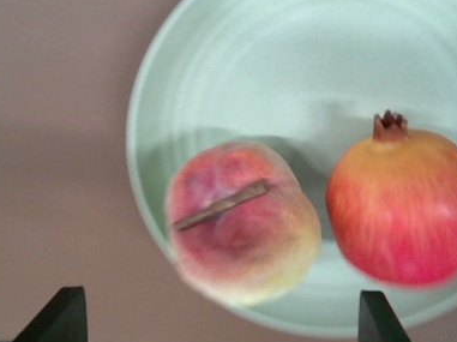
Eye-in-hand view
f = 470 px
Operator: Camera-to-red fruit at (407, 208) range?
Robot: approximately 8.3 in
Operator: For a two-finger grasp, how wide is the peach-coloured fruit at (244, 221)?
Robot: approximately 2.7 in
